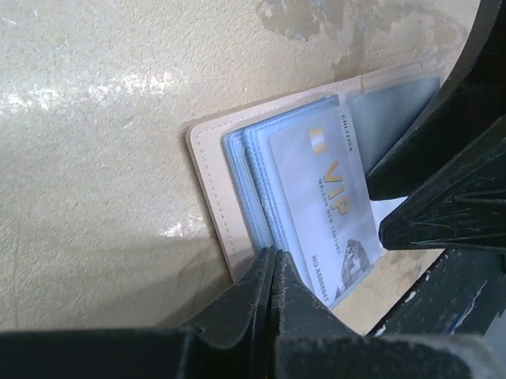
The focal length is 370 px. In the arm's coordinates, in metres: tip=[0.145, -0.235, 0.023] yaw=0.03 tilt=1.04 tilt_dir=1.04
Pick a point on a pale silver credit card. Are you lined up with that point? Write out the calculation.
Pale silver credit card: at (317, 155)
Going straight down, the gripper lands at: (256, 254)
Offset right in the image ~ 0.022 m
Offset up in the image ~ 0.043 m
Image right, in the arm's axes = (cos(yaw), sin(yaw)) = (cos(0.03), sin(0.03)) = (1.000, 0.030)
Image up, in the arm's axes = (-sin(yaw), cos(yaw)) = (-0.030, 1.000)
Move = offset right * image right + offset up * image up = 0.022 * (1.000, 0.030) + 0.043 * (-0.030, 1.000) = (0.021, 0.044) m
Target = tip + move = (0.145, -0.235) + (0.021, 0.044) = (0.166, -0.191) m
Distance to move = sqrt(0.021**2 + 0.044**2) = 0.049 m
Lined up (within 0.02 m)? 0.049 >= 0.02, so no
